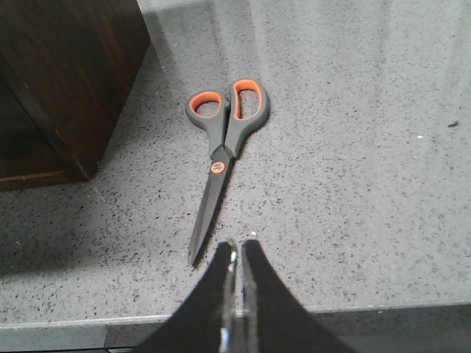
The approach-axis offset between the TCP and the scissors at (226, 126) is 0.211m.
The sideways correction needed to align the end effector with the scissors at (226, 126) is 0.008m to the left.
